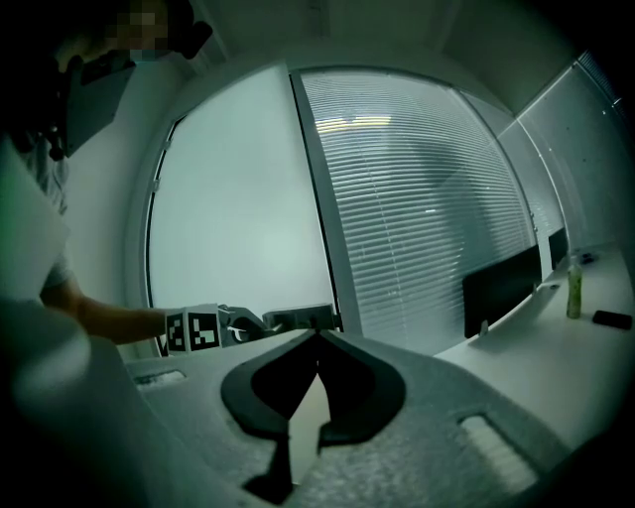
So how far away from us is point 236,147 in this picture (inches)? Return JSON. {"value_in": 20.6}
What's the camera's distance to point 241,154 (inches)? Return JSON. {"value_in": 20.4}
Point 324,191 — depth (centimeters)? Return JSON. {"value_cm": 47.7}
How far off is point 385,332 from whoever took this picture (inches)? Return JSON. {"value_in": 16.6}
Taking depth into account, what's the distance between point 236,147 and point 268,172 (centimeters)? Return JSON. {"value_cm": 23.9}
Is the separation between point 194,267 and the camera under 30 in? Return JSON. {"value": true}
